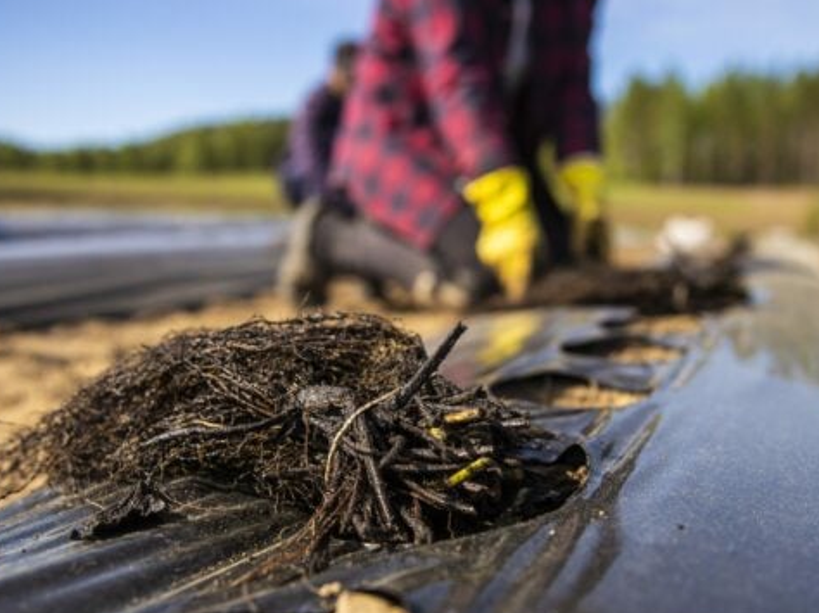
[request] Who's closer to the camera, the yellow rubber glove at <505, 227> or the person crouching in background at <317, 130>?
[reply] The yellow rubber glove.
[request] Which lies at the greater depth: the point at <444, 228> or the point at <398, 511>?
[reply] The point at <444, 228>.
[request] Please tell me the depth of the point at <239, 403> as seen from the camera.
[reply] 0.81 m.
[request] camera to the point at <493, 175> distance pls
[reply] 1.64 m.
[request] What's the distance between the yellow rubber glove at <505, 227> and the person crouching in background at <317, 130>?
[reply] 1.47 m.
